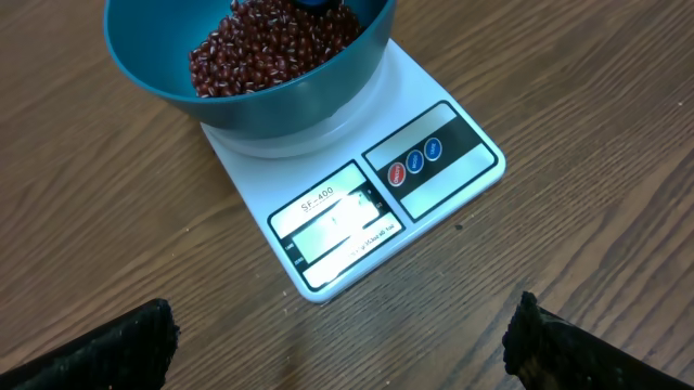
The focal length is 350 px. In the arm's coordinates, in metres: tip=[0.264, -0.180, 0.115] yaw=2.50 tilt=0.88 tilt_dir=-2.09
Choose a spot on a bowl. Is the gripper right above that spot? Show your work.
Bowl: at (155, 28)
Spot straight below the gripper: (377, 337)
Error right in the image ≈ -0.130 m
Error up in the image ≈ 0.180 m
Image right, in the arm's axes = (cos(yaw), sin(yaw)) = (cos(2.50), sin(2.50)) = (-0.801, 0.598)
Image up, in the arm's axes = (-sin(yaw), cos(yaw)) = (-0.598, -0.801)
Move = error right × image right + error up × image up = -0.130 × (-0.801, 0.598) + 0.180 × (-0.598, -0.801) = (-0.004, -0.222) m
New position = tip + move = (0.264, -0.180) + (-0.004, -0.222) = (0.260, -0.402) m
Distance to move = √((-0.004)² + (-0.222)²) = 0.222 m
Lined up (within 0.02 m)? 0.222 ≥ 0.02, so no
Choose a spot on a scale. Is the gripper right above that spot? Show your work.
Scale: at (350, 184)
Spot straight below the gripper: (377, 337)
Error right in the image ≈ -0.013 m
Error up in the image ≈ 0.089 m
Image right, in the arm's axes = (cos(yaw), sin(yaw)) = (cos(2.50), sin(2.50)) = (-0.801, 0.598)
Image up, in the arm's axes = (-sin(yaw), cos(yaw)) = (-0.598, -0.801)
Move = error right × image right + error up × image up = -0.013 × (-0.801, 0.598) + 0.089 × (-0.598, -0.801) = (-0.043, -0.079) m
New position = tip + move = (0.264, -0.180) + (-0.043, -0.079) = (0.221, -0.259) m
Distance to move = √((-0.043)² + (-0.079)²) = 0.090 m
Lined up (within 0.02 m)? 0.090 ≥ 0.02, so no
